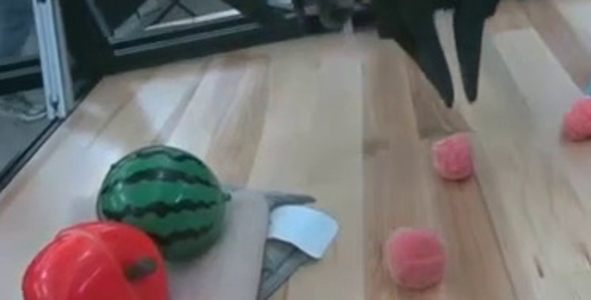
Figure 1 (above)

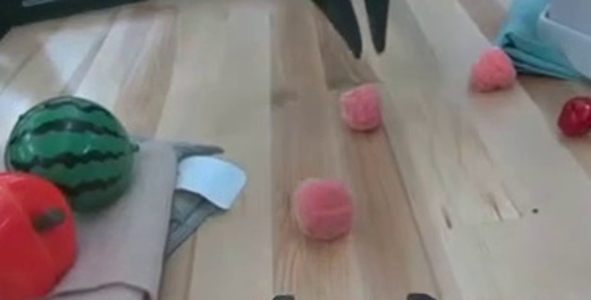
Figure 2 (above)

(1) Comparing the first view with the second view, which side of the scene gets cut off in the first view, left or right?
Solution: right
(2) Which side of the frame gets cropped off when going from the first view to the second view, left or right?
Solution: left
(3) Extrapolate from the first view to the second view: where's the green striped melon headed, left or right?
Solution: left
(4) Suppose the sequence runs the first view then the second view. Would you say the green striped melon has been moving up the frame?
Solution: yes
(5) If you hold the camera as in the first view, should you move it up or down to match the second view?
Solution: down
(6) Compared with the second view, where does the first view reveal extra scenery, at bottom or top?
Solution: top
